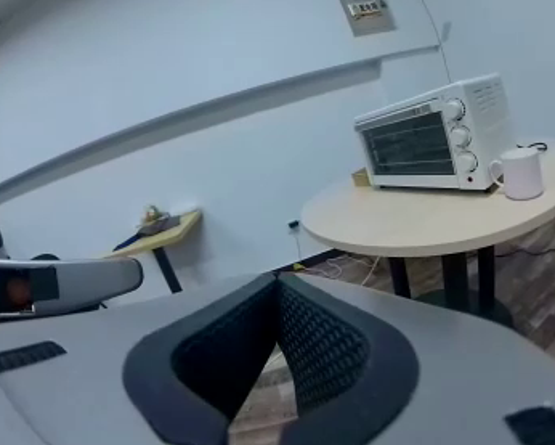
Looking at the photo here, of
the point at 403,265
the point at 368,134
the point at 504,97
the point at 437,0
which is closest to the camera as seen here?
the point at 504,97

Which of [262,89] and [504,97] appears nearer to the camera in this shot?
[504,97]

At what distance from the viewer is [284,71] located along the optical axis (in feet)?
4.495

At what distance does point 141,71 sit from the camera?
4.208 feet

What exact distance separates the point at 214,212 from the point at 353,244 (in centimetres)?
134.1

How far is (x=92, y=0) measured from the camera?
3.462 ft

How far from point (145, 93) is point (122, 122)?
0.251 metres

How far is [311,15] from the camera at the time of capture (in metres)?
1.268

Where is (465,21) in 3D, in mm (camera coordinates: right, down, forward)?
(1423, -1370, 1080)

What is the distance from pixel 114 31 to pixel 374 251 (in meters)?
2.027

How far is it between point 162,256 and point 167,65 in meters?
1.226

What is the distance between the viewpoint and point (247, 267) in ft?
5.974

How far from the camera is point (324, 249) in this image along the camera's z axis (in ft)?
5.987

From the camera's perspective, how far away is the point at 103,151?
147.7 centimetres

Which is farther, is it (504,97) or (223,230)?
(223,230)

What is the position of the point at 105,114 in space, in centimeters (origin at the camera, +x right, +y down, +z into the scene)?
(-120.0, -66.1, 134.7)

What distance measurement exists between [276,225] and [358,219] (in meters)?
1.174

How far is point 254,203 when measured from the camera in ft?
5.540

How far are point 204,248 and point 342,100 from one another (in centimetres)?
145.6

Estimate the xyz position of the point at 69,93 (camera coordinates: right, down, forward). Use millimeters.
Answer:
(-1527, -810, 1269)

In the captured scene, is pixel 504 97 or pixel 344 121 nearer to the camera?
pixel 504 97

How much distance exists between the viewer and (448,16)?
46.38 inches

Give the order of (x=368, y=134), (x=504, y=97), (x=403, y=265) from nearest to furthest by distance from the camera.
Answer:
(x=504, y=97), (x=368, y=134), (x=403, y=265)
